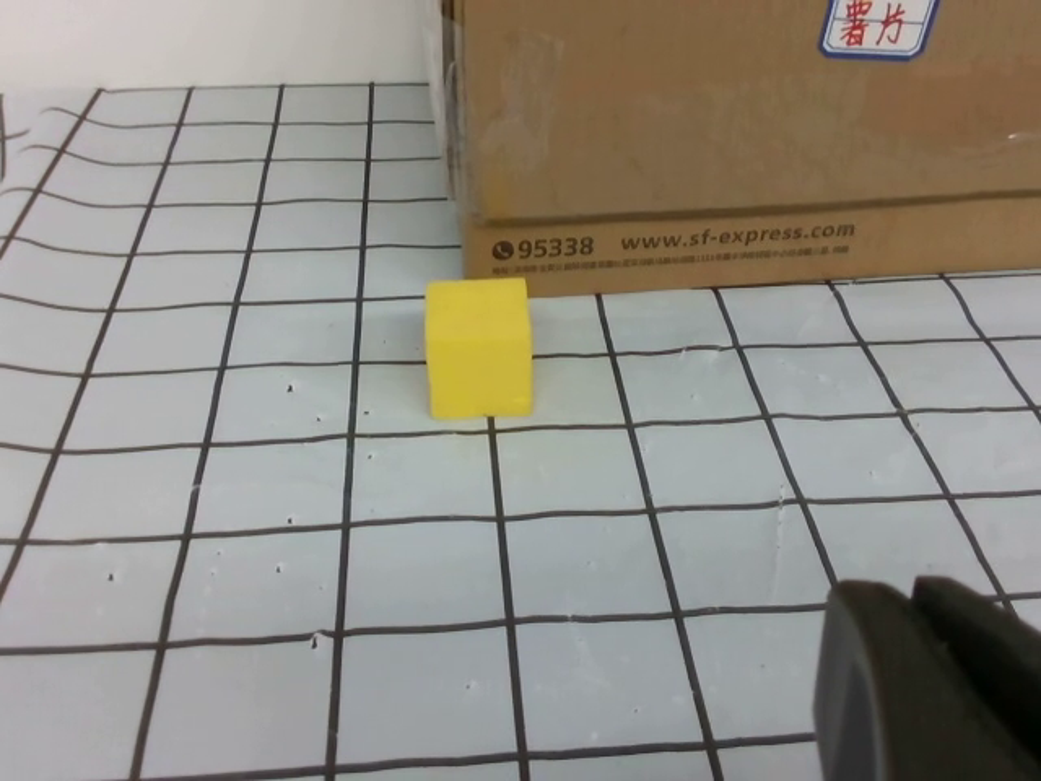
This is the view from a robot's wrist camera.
Input: need width of the yellow cube
Report lengths in centimetres. Roughly is fine.
Output: 4 cm
Input: what is distance of the yellow cube to the camera
Report lengths in centimetres. Roughly is fine.
Output: 33 cm
